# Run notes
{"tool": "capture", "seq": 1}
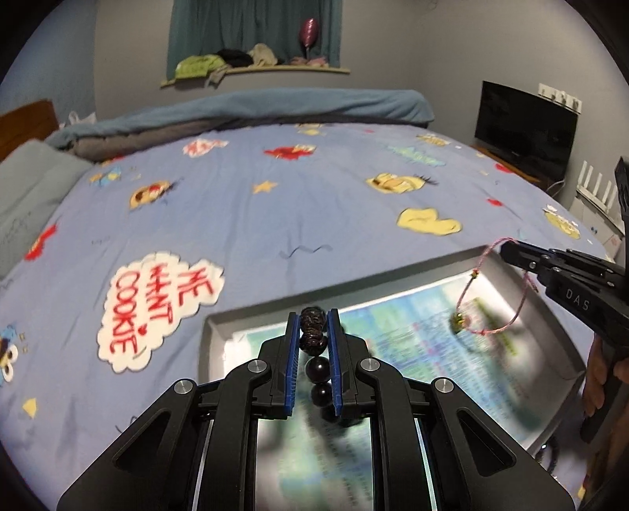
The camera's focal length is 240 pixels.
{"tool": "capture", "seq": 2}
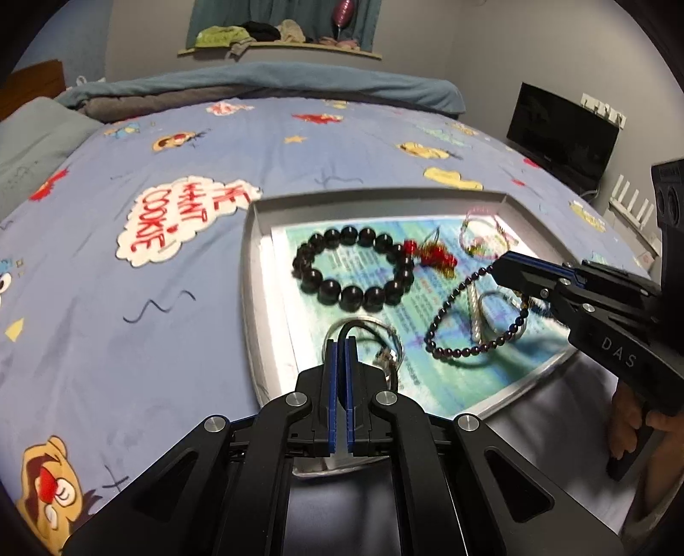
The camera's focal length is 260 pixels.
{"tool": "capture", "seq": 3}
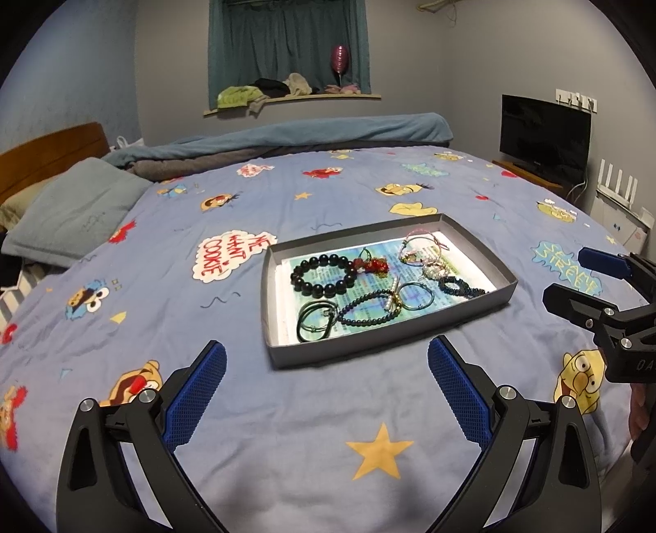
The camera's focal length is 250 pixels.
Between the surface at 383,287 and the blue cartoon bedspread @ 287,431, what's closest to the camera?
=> the blue cartoon bedspread @ 287,431
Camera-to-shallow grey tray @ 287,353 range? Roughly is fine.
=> approx. 22 cm
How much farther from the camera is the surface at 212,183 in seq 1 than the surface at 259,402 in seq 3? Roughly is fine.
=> 22 cm
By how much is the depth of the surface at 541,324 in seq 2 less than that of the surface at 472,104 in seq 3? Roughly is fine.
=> 138 cm
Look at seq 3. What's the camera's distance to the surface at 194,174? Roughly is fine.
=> approx. 95 cm
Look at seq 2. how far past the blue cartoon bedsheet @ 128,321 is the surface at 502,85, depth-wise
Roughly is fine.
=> approx. 110 cm
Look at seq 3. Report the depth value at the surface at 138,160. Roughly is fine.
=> approx. 90 cm
